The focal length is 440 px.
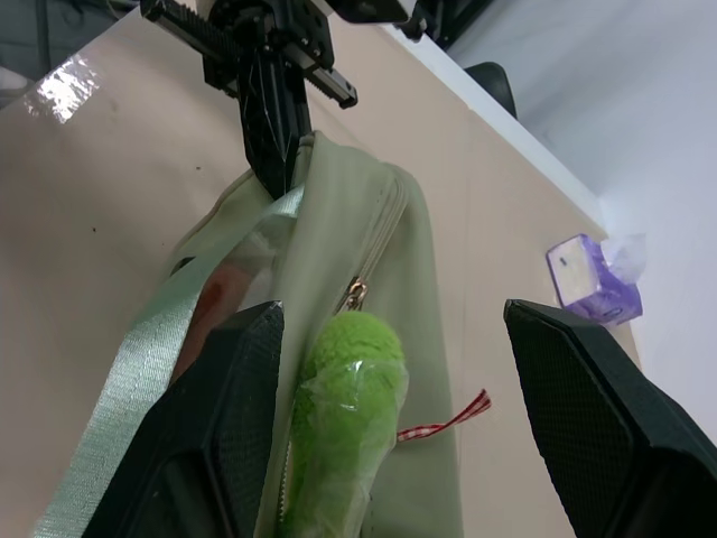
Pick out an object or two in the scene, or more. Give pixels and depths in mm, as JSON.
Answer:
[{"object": "plush", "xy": [346, 382], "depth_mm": 102}, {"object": "pale strap", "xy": [146, 335], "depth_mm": 118}]

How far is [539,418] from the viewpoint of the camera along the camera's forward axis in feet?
0.277

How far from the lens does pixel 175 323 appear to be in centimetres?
11.9

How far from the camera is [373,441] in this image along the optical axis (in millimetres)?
101

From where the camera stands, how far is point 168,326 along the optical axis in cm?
11.9

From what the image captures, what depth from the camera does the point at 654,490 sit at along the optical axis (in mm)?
59

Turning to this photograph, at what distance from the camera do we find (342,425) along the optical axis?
0.327 feet

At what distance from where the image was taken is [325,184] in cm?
14.9

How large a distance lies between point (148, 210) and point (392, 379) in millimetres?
230

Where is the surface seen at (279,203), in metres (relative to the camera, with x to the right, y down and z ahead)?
(-0.025, -0.021, 0.149)

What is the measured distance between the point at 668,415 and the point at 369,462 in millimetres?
62

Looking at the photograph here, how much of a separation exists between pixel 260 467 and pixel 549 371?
5.5 centimetres

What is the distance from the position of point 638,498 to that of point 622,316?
0.676 meters

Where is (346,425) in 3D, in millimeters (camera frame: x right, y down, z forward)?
(-2, 36, 100)

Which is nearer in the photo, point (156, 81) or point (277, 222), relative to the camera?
point (277, 222)

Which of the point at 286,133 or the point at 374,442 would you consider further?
the point at 286,133

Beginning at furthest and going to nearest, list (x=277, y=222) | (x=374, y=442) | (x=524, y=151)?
(x=524, y=151), (x=277, y=222), (x=374, y=442)

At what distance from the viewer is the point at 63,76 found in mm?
285
